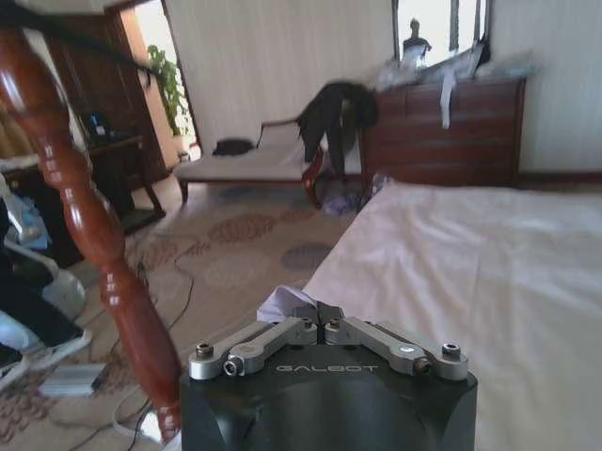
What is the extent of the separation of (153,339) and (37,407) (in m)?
1.282

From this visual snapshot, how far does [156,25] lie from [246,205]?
2609 mm

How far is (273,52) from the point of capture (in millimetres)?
3548

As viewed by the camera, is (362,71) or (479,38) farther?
(362,71)

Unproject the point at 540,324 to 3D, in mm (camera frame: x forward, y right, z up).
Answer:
(737, 493, -195)

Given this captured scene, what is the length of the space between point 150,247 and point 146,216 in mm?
629

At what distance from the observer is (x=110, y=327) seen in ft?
6.662

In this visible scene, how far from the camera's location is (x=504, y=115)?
2485 mm

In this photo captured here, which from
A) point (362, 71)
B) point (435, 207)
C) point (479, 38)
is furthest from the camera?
point (362, 71)

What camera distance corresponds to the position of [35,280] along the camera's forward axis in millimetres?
1901

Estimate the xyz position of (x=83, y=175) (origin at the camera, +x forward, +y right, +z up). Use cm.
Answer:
(61.1, -35.6, 8.9)

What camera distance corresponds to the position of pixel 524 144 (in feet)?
9.598

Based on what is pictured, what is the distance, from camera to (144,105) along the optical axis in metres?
4.746

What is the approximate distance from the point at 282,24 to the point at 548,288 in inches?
131.58

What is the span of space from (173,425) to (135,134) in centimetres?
306.9

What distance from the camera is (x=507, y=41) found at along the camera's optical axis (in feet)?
8.838

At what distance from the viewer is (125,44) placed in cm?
438.7

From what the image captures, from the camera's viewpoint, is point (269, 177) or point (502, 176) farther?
point (269, 177)

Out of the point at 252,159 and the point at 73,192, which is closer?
the point at 73,192

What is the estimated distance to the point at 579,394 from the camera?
0.586 m

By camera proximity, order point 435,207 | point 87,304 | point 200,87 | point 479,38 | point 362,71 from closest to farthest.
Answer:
point 435,207 → point 87,304 → point 479,38 → point 362,71 → point 200,87

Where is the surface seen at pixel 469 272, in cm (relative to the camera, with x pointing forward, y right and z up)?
(93.4, 44.1, -11.4)

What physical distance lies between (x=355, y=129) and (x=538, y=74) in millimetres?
1386
